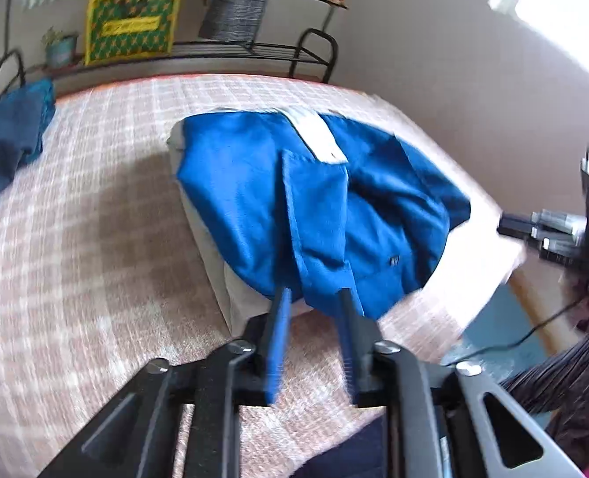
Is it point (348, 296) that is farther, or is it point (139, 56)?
point (139, 56)

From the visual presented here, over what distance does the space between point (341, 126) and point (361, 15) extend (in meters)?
1.500

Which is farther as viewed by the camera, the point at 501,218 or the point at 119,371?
the point at 501,218

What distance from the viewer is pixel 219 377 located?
63 mm

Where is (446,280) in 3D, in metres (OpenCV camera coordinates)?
(0.201, 0.057, 0.319)

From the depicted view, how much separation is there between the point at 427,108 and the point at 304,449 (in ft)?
4.533

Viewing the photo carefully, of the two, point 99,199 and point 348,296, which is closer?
point 348,296

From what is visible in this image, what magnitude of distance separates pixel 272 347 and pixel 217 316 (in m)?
0.155

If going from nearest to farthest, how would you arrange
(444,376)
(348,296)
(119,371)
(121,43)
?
(444,376) → (348,296) → (119,371) → (121,43)

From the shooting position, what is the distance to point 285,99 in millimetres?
500

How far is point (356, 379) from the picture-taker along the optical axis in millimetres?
68

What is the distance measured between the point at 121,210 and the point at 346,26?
171.8cm

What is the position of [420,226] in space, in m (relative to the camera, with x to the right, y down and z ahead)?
(0.123, -0.011, 0.246)

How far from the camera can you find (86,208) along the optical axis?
236 millimetres

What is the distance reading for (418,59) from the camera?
1.024m

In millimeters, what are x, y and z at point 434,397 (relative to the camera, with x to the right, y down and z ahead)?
(39, 46, 60)

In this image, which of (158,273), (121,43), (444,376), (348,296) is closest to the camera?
(444,376)

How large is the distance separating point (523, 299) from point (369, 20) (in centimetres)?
169.6

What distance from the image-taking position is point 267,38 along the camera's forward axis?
1232 mm

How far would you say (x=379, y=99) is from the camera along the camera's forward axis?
0.734 metres

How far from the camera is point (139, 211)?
25.4 cm

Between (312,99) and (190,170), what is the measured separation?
0.471 meters

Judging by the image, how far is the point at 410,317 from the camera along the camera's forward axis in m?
0.267
